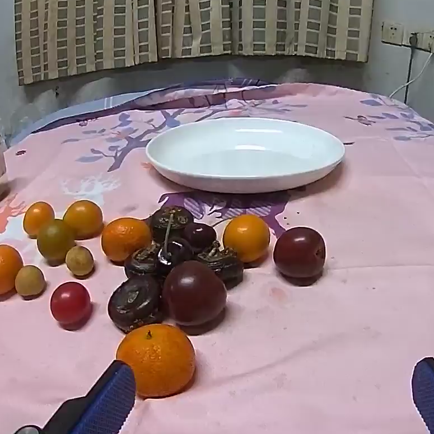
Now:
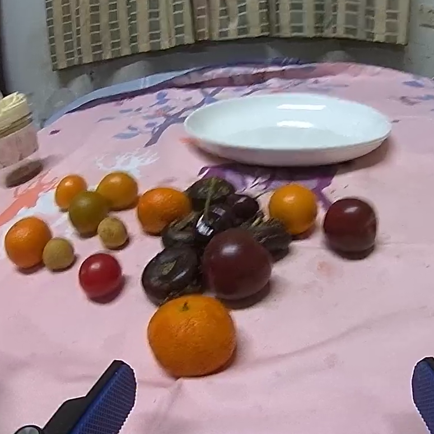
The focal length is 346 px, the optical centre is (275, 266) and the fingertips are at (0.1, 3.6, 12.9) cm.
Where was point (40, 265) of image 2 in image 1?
[13, 292]
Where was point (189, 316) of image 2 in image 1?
[152, 343]
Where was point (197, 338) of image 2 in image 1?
[160, 363]
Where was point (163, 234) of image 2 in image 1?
[126, 264]
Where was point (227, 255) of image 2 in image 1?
[185, 286]
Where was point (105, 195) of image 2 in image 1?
[71, 223]
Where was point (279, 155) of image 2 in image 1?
[235, 184]
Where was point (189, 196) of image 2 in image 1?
[150, 225]
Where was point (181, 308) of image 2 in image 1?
[145, 336]
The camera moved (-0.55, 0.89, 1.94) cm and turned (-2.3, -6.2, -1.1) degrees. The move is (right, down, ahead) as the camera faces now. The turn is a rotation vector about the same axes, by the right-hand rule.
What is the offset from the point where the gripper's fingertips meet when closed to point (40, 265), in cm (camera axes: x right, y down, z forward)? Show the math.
In image 1: (13, 292)
Lens distortion: too large to triangulate
Depth by eye ≈ 24.0 cm
Right of the camera ≈ -19.6 cm
Down from the camera ≈ 0.0 cm
Offset = (right, down, depth) - fingertips = (-19.6, 0.0, 24.0) - (0.1, 3.6, 12.9) = (-19.7, -3.6, 11.1) cm
Is that point where the fingertips would close? no
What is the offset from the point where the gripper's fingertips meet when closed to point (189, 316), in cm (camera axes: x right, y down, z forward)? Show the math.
In image 1: (152, 343)
Lens distortion: too large to triangulate
Depth by eye ≈ 15.5 cm
Right of the camera ≈ -4.0 cm
Down from the camera ≈ 2.3 cm
Offset = (right, down, depth) - fingertips = (-4.0, 2.3, 15.5) - (0.1, 3.6, 12.9) = (-4.1, -1.3, 2.6) cm
Is that point where the fingertips would close? no
